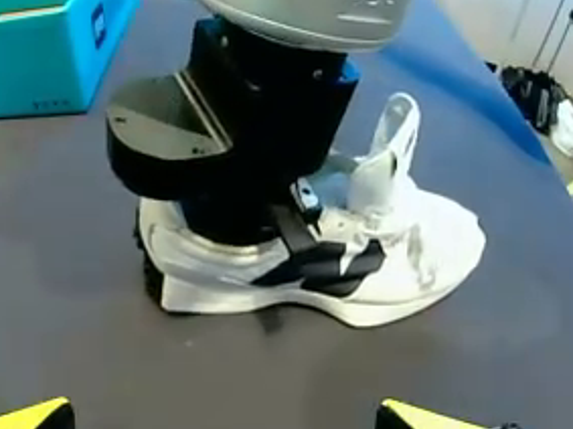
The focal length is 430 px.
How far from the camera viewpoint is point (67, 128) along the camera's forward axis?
1.470ft

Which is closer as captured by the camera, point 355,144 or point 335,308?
point 335,308

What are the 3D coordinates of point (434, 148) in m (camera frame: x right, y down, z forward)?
(0.186, -0.083, 0.512)

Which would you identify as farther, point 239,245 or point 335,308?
point 335,308

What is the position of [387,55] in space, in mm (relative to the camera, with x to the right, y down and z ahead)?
(171, -260, 658)

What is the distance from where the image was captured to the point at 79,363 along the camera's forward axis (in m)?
0.28

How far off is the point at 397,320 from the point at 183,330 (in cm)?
17.8

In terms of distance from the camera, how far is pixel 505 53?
219.5cm

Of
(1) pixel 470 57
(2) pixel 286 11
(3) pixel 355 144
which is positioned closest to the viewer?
(2) pixel 286 11

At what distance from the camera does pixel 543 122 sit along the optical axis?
2.07 metres

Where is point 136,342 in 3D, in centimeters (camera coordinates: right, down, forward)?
(-11.3, 9.8, 30.2)

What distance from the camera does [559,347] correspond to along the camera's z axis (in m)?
0.35

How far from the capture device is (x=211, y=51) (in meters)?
0.19

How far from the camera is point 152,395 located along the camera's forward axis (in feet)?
0.91

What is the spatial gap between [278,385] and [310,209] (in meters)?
0.15

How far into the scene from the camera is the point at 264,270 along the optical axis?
296 mm

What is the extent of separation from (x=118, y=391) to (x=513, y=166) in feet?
1.75

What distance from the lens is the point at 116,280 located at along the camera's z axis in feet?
1.09

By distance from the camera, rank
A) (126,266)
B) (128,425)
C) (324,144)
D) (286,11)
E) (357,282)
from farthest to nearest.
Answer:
(126,266)
(357,282)
(128,425)
(324,144)
(286,11)

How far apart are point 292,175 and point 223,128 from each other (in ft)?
0.16

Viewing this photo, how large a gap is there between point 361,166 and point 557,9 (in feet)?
8.38

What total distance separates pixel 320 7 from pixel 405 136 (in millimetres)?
135
